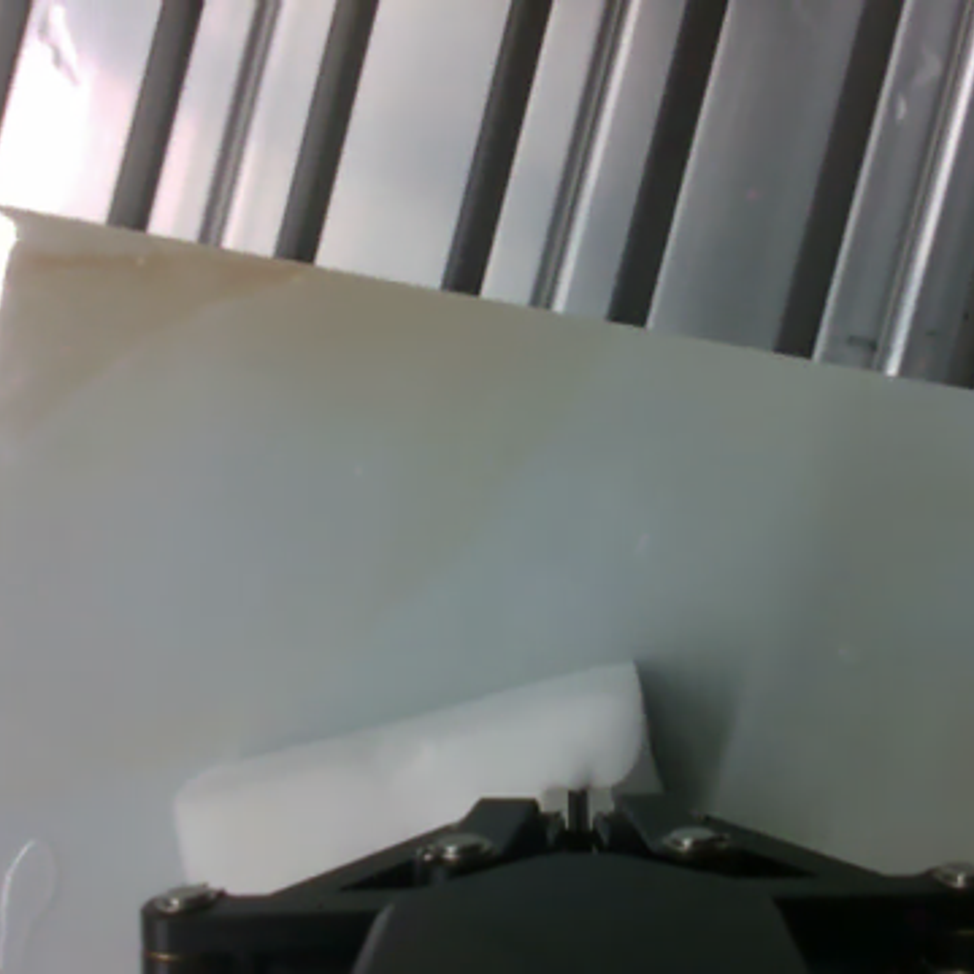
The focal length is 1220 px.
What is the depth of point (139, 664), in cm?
28.5
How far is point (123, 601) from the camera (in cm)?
28.5
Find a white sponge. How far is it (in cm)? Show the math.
Position in the image: (285, 813)
Endpoints: (179, 846), (642, 724)
Apparent size = √((642 − 179)² + (846 − 724)²) = 479 px
Real size ≈ 11.1 cm
Distance = focal length × real size / apparent size = 1220 × 11.1 / 479 = 28.3 cm
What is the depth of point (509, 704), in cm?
28.1
